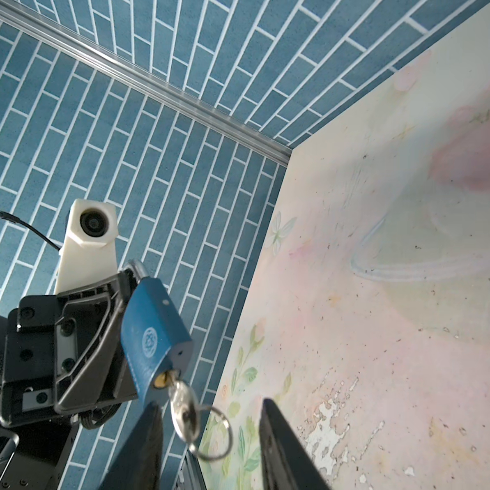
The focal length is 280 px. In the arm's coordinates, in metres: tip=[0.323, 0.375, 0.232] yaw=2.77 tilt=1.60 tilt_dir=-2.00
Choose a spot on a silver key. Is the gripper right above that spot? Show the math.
Silver key: at (183, 405)
Going straight down, the gripper lands: right of the picture
Offset right in the picture: about -0.004 m
Offset up in the picture: about 0.004 m
Picture right, in the arm's axes = (cos(yaw), sin(yaw)) = (cos(2.77), sin(2.77)) = (-0.932, 0.363)
Picture up, in the arm's axes = (-sin(yaw), cos(yaw)) = (-0.363, -0.932)
Move = offset right * picture right + offset up * picture up = -0.004 * (-0.932, 0.363) + 0.004 * (-0.363, -0.932) = (0.002, -0.005) m
Target = tip + move = (0.323, 0.375) + (0.002, -0.005) = (0.325, 0.370) m
Length of the move = sqrt(0.002^2 + (-0.005)^2) = 0.005 m
Lined up (within 0.02 m)? 0.005 < 0.02, so yes
